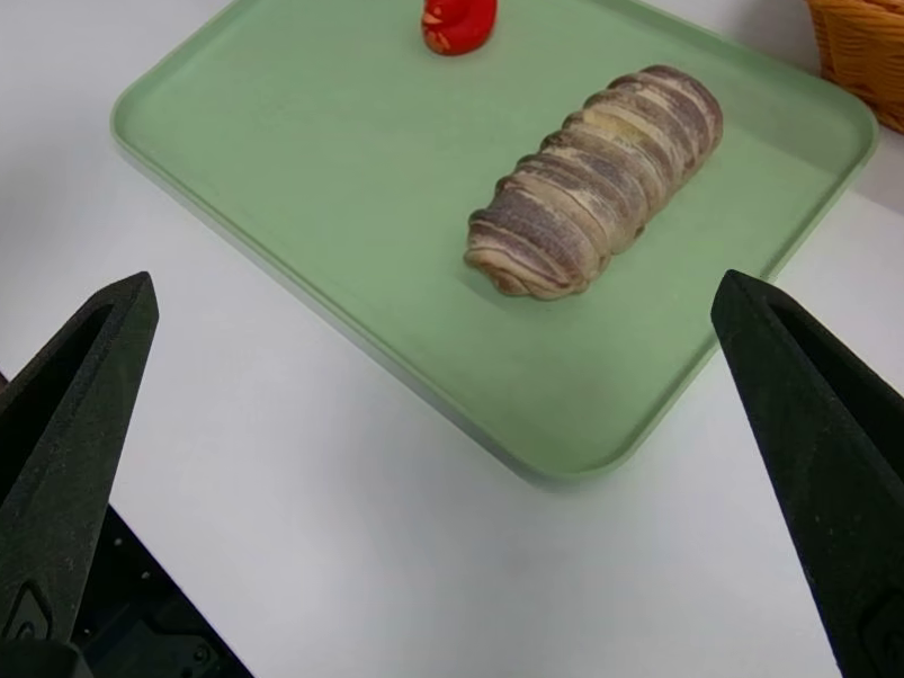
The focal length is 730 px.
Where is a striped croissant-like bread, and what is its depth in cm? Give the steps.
Location: (575, 202)
Endpoints: (494, 283), (696, 81)
Span in the image = √((696 - 494)² + (283 - 81)²) = 286 px
Actual span ≈ 14.7 cm
Depth = focal length × actual span / span in the image = 730 × 14.7 / 286 = 37.5 cm
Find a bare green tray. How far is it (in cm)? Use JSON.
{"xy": [336, 137], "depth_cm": 44.0}
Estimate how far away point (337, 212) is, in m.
0.41
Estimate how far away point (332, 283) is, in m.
0.39
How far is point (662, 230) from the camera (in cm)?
37.4
